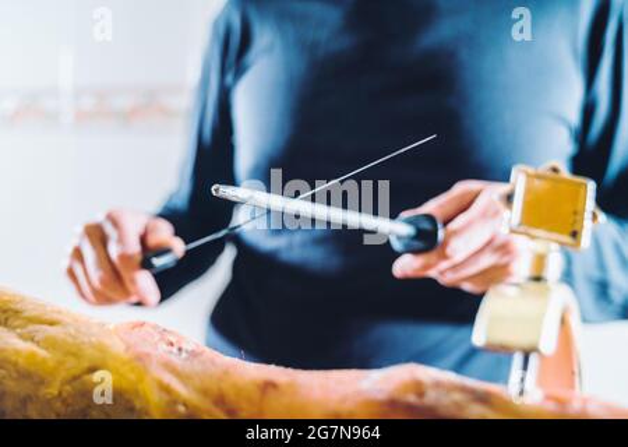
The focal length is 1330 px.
How about the metal rod shaft, does it exceed 0.037 m across? Reply YES or NO.
Answer:
NO
Estimate depth: the metal rod shaft.
Answer:
1.28 m
